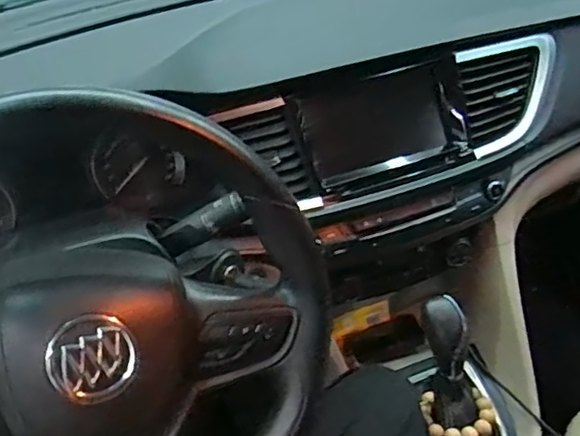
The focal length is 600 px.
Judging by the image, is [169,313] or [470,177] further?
[470,177]

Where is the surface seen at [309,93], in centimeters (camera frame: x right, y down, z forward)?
(2.8, -17.7, 86.2)

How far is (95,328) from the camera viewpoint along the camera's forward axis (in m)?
0.426

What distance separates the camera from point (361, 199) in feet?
2.396

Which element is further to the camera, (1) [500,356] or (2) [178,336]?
(1) [500,356]

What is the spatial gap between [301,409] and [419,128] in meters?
0.422

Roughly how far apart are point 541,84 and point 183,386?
0.568 meters

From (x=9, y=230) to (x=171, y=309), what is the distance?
0.937 feet

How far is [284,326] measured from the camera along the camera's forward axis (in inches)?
18.97

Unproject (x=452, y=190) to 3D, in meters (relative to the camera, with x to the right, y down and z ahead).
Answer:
(0.196, -0.033, 0.723)

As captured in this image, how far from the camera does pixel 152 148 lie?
2.317 ft

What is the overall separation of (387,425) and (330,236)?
0.216 metres

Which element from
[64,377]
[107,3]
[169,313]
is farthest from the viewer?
[107,3]

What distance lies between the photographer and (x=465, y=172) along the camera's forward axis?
0.716 meters

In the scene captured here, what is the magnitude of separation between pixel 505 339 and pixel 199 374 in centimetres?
44.0

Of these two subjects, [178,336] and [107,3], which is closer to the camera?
[178,336]

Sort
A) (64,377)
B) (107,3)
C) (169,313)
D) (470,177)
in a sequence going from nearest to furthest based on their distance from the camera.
(64,377) → (169,313) → (470,177) → (107,3)

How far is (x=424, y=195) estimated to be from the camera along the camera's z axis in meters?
0.728

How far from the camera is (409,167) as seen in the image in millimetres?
734

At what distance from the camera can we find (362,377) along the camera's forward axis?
0.616 meters

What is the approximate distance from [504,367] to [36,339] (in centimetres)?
56.5

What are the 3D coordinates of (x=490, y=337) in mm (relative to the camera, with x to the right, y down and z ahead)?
(259, 154, 768)

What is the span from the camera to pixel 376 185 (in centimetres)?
72.7
